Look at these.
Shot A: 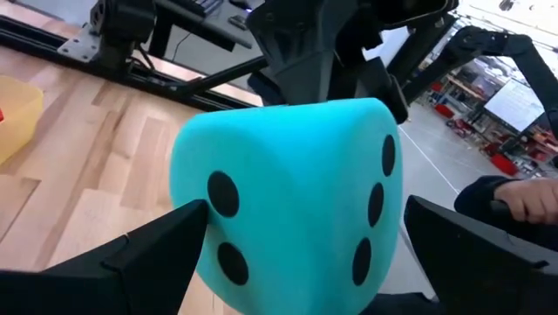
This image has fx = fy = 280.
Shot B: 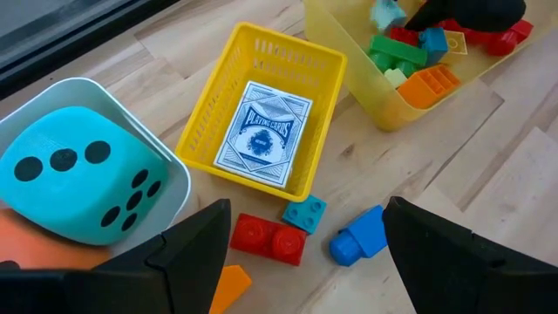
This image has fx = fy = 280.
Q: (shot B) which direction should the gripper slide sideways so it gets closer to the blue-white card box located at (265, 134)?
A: Left.
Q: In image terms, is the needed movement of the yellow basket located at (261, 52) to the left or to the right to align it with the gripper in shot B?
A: Right.
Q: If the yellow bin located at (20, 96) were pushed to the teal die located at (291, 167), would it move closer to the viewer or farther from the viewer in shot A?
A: Closer.
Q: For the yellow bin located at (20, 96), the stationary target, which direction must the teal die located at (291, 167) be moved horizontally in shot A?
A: Left.
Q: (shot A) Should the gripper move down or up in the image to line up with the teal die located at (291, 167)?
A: Up.
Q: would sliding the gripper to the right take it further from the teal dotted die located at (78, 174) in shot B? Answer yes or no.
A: Yes.
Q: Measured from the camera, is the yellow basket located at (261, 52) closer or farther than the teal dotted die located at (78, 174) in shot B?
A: Farther.
